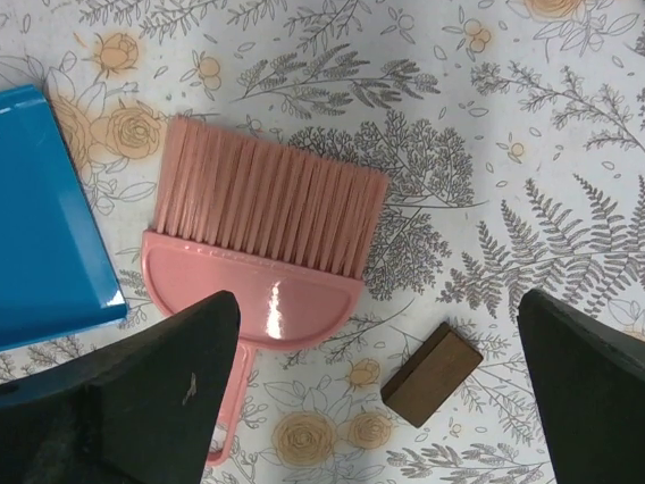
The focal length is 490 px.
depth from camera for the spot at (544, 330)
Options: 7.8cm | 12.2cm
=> 12.2cm
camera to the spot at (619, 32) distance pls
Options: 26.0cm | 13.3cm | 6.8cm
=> 26.0cm
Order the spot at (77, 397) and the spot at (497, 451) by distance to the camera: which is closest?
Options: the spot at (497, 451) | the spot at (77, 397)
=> the spot at (77, 397)
